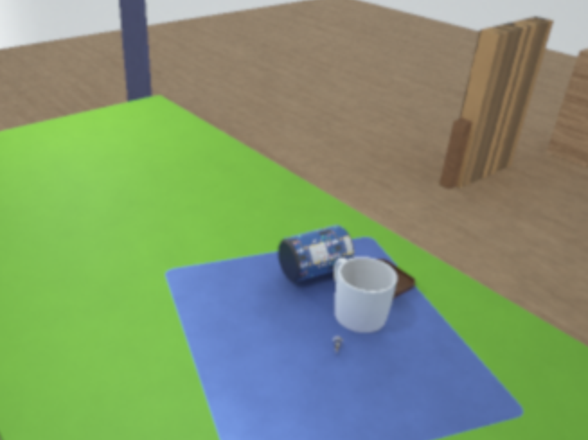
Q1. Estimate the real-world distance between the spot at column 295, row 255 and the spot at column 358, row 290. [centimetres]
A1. 14

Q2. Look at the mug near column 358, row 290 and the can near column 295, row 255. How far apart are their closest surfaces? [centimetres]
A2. 2

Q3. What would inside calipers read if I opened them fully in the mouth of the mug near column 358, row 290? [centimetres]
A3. 8

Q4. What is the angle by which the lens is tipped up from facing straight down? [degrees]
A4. 58

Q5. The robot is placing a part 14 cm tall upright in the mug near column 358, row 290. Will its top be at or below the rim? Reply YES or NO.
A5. NO

